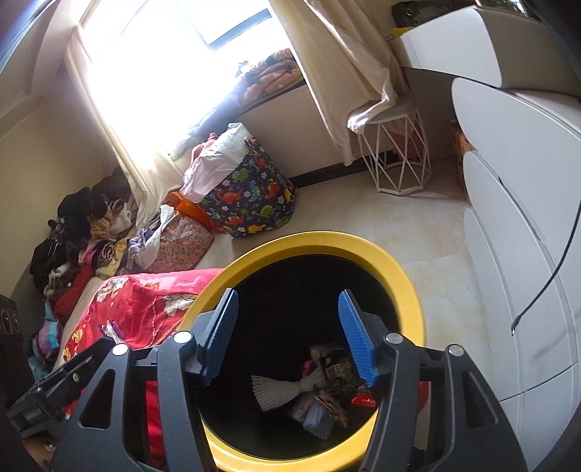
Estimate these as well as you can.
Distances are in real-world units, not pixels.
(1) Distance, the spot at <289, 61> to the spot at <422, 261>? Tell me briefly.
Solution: Best guess: 119.6 cm.
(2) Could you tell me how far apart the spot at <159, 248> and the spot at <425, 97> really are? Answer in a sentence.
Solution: They're about 179.3 cm apart.
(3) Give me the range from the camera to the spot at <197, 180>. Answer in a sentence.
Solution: That's 106.5 cm.
